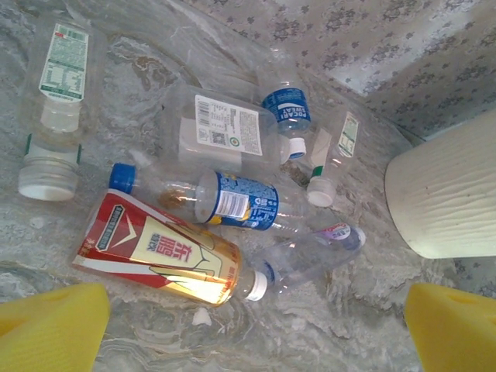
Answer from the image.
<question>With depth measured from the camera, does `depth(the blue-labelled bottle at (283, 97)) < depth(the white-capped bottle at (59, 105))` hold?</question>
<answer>no</answer>
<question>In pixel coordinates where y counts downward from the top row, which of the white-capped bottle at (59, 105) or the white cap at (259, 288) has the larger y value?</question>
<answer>the white cap</answer>
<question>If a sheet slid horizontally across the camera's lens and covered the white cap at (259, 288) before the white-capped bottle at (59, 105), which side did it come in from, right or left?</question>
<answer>right</answer>
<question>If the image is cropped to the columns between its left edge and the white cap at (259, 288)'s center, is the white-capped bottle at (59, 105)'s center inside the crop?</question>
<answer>yes</answer>
